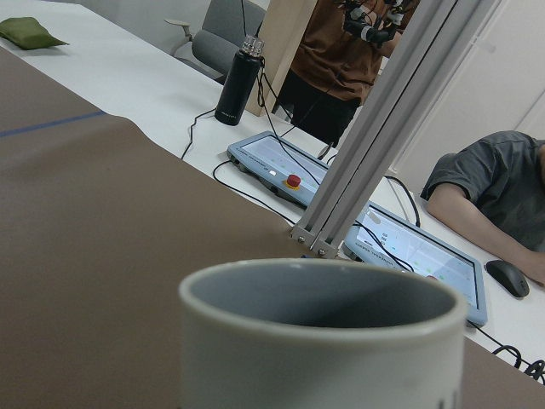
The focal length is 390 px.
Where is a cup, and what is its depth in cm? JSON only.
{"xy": [283, 332], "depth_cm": 8.7}
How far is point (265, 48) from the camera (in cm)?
111.2
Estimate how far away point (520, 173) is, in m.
1.079
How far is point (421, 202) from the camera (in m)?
1.137
